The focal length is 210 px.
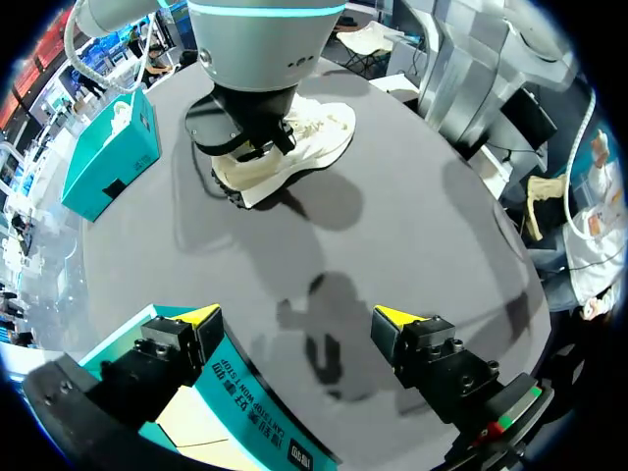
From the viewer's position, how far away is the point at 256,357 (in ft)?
0.870

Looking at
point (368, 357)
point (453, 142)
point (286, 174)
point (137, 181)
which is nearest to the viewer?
point (368, 357)

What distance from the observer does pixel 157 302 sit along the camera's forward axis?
0.957ft

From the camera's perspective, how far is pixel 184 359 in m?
0.060

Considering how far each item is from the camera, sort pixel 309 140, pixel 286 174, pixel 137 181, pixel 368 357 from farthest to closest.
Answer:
1. pixel 137 181
2. pixel 286 174
3. pixel 309 140
4. pixel 368 357

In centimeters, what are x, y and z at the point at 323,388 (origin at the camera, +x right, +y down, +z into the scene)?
(2.4, 22.8, 24.7)

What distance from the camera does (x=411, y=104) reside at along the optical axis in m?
0.771

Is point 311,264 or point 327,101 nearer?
point 311,264

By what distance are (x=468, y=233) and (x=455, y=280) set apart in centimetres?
10.2

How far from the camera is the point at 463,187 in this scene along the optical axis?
1.139ft

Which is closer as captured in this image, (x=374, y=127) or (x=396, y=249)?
(x=396, y=249)

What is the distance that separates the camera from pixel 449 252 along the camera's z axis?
12.03 inches

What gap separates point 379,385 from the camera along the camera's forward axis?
24.3 cm

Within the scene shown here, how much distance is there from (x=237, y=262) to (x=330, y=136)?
0.853 ft

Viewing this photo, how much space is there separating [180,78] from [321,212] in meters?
0.892

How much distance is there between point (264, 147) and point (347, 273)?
0.227 meters

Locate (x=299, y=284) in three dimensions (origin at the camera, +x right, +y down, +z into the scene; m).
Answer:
(-0.011, 0.072, 0.301)

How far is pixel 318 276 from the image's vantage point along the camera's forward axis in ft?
0.997

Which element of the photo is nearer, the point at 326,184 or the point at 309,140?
the point at 309,140

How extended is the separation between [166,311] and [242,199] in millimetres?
216

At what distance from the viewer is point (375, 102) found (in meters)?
0.433

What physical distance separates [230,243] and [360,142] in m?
0.316

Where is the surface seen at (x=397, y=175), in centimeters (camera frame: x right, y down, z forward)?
(17.2, -11.4, 35.7)
